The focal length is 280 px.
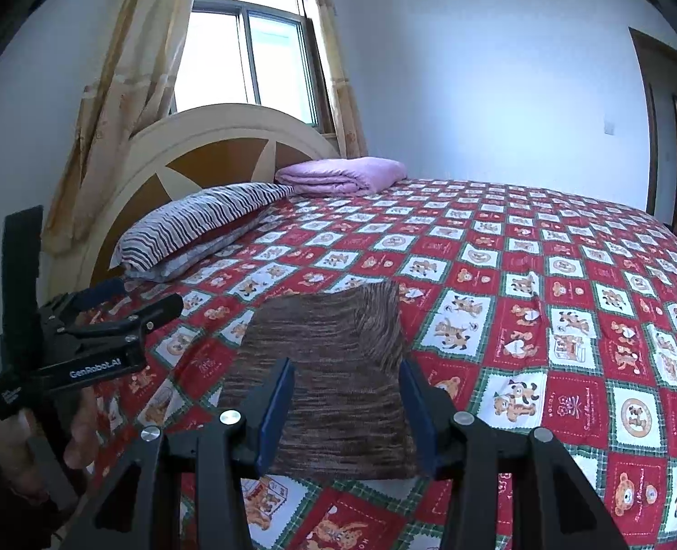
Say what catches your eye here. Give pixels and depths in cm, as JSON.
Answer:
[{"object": "bedsheet", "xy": [547, 269], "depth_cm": 42.8}]

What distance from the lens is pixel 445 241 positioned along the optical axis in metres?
0.589

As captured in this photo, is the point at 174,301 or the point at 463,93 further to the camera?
the point at 463,93

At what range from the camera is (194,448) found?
2.39 inches

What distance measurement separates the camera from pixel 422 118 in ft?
6.451

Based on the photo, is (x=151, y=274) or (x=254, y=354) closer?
(x=254, y=354)

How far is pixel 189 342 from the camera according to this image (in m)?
0.391

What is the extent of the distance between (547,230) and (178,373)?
2.860 ft

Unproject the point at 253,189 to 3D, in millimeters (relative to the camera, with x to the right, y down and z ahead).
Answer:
(-282, -286, 870)

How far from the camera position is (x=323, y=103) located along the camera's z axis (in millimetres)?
1724

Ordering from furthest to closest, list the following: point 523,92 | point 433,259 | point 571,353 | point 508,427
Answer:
point 523,92, point 433,259, point 571,353, point 508,427

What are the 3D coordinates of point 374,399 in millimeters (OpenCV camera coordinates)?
(36, 124, 257)

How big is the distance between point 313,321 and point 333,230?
439 millimetres

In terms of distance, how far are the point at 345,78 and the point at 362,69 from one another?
629 mm

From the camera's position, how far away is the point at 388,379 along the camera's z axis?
277mm

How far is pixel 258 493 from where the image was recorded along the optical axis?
18.1 centimetres

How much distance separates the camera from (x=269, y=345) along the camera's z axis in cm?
33.0

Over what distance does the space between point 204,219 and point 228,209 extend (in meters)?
0.092
